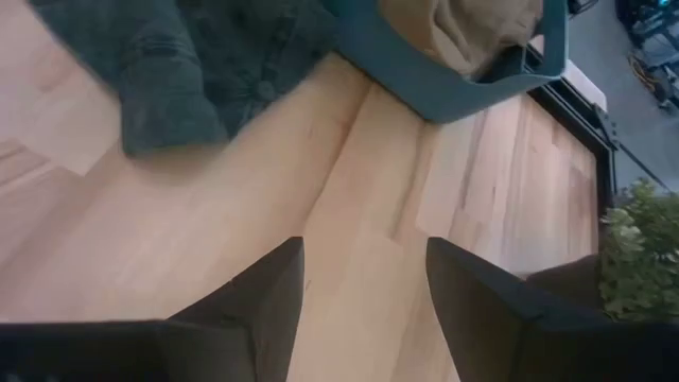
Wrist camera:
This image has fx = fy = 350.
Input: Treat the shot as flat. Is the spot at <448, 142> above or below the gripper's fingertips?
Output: In the shot, the spot at <448, 142> is above the gripper's fingertips.
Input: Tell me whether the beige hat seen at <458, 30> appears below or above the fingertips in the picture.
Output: The beige hat seen at <458, 30> appears above the fingertips in the picture.
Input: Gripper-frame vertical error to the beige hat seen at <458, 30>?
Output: The TCP, moving up or down in the gripper's own frame to center on the beige hat seen at <458, 30>, needs to go 84 millimeters up.
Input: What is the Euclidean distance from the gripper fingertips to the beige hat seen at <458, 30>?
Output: Measured at the fingertips, my distance to the beige hat seen at <458, 30> is 268 millimeters.
